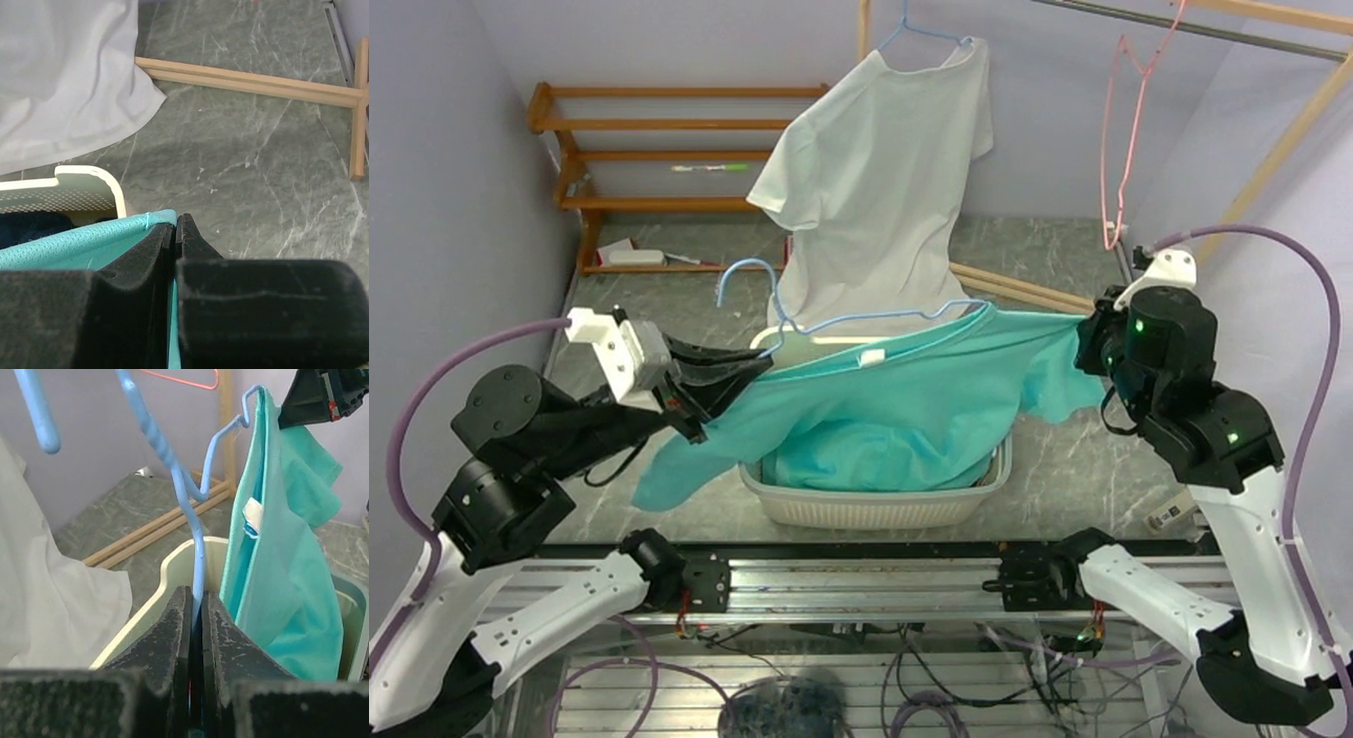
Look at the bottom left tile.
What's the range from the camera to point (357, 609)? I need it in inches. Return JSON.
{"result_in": 18.6}
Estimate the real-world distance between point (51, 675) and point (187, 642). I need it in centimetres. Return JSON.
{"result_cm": 6.4}
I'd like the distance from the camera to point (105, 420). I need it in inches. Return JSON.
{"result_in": 38.8}
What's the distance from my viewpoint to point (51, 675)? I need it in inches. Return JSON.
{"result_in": 1.4}
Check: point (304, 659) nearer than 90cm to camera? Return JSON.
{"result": true}
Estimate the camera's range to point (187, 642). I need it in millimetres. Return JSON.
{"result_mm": 97}
